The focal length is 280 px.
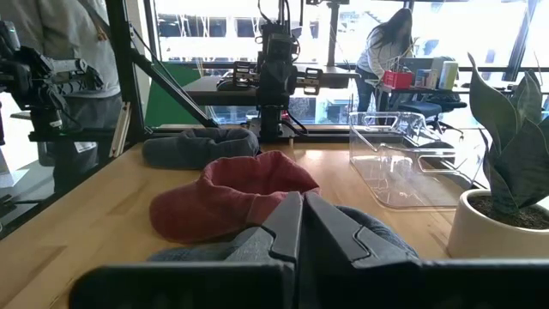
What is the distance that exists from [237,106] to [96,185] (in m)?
0.78

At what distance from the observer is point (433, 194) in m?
0.50

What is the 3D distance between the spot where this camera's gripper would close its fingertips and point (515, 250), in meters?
0.30

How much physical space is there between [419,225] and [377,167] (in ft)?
0.69

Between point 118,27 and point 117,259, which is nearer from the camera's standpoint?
point 117,259

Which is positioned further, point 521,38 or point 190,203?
point 521,38

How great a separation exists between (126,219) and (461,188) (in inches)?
23.03

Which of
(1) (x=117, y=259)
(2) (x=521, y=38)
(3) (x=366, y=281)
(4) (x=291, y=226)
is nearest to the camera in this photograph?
(3) (x=366, y=281)

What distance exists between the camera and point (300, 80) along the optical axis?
1.955 feet

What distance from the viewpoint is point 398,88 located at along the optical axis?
2409 millimetres

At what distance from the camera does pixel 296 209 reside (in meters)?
0.09

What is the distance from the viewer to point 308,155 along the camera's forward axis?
676 mm

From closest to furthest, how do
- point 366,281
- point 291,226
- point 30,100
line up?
point 366,281, point 291,226, point 30,100

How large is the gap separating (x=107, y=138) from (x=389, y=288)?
856 millimetres

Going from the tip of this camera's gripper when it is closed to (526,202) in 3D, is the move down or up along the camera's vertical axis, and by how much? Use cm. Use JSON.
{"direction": "down", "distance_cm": 3.1}

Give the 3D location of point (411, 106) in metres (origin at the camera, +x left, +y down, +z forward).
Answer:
(-1.250, -0.470, 2.601)

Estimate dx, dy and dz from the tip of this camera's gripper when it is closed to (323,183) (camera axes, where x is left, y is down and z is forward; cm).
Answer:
(-7.8, 3.4, 43.1)

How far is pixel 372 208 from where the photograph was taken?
18.11 inches

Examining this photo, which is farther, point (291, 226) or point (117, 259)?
point (117, 259)

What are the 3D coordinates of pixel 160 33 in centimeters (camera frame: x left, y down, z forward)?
(134.9, -141.2, 317.1)

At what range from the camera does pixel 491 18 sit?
3039 millimetres

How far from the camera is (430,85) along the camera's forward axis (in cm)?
245.3

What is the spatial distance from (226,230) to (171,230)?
7.4cm

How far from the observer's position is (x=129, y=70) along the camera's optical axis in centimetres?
66.0

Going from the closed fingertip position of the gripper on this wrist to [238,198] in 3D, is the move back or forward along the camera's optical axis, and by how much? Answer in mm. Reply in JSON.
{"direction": "forward", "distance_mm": 249}

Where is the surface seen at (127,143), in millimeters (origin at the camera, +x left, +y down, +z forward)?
(391, -32, 716)

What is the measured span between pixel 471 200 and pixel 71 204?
1.930ft
